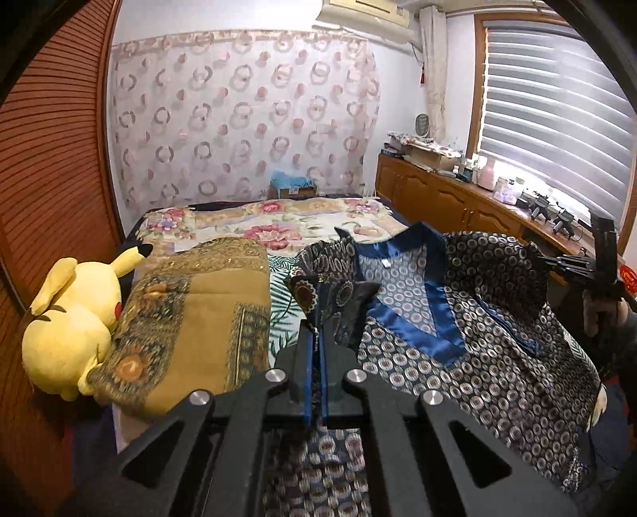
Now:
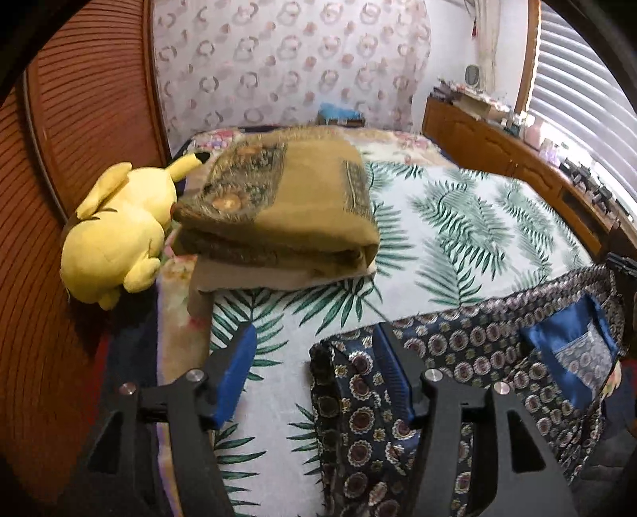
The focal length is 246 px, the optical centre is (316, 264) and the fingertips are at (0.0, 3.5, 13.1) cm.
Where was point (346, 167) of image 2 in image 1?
[241, 319]
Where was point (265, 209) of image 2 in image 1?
[158, 381]
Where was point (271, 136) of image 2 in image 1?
[183, 268]
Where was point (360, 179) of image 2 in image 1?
[253, 335]
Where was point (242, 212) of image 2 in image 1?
[141, 381]
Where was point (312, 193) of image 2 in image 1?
[201, 359]
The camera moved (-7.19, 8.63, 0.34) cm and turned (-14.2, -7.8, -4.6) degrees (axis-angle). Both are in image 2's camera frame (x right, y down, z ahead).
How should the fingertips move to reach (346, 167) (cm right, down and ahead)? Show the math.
In image 1: (241, 319)
Lens distortion: too large to triangulate
Depth ≈ 23.2 cm
Right of the camera ≈ 3.1 cm
Down from the camera ≈ -9.7 cm
Offset = (right, down, depth) - fingertips = (3.1, -9.7, 23.2) - (0.0, 3.5, 13.1) = (3.1, -13.2, 10.1) cm
Would the fingertips close on that exact spot? no
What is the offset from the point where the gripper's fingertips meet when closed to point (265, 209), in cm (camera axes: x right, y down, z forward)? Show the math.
In image 1: (158, 381)
Lens distortion: too large to triangulate
Depth ≈ 16.8 cm
Right of the camera ≈ -3.6 cm
Down from the camera ≈ -3.9 cm
Offset = (right, down, depth) - fingertips = (-3.6, -3.9, 16.8) - (0.0, 3.5, 13.1) = (-3.6, -7.4, 3.7) cm
Would the fingertips close on that exact spot? no
